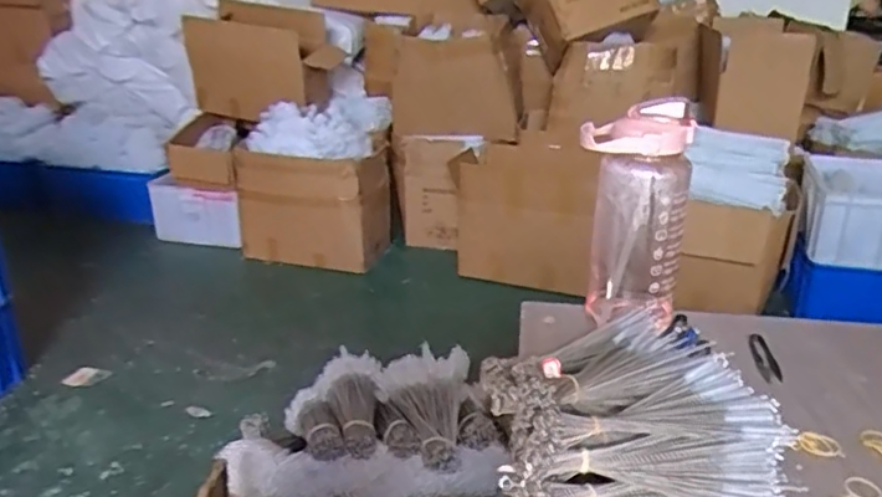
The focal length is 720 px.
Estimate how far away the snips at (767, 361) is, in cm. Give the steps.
Endpoints: (752, 333), (780, 382)
Actual span ~ 6.8 cm
Span in pixels = sqrt((780 - 752)**2 + (382 - 333)**2) = 56 px
Distance from the camera = focal length * actual span / span in pixels = 720 * 6.8 / 56 = 87.4 cm
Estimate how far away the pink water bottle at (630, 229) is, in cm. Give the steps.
Endpoints: (663, 97), (663, 331)
Actual span ~ 29.1 cm
Span in pixels = 331 - 97 = 234 px
Distance from the camera = focal length * actual span / span in pixels = 720 * 29.1 / 234 = 89.5 cm
